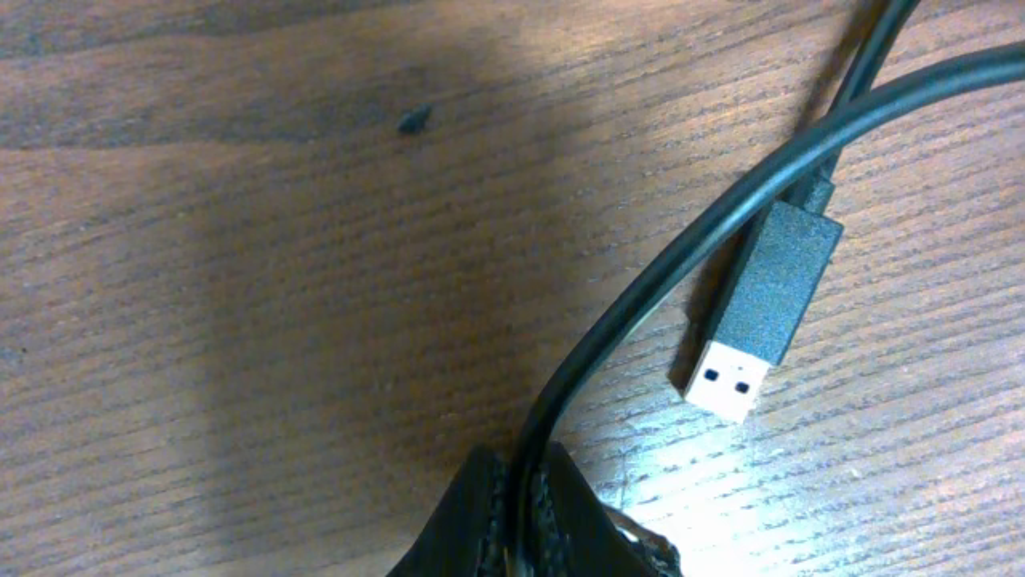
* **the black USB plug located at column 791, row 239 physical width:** 0.014 meters
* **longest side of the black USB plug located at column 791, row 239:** 0.039 meters
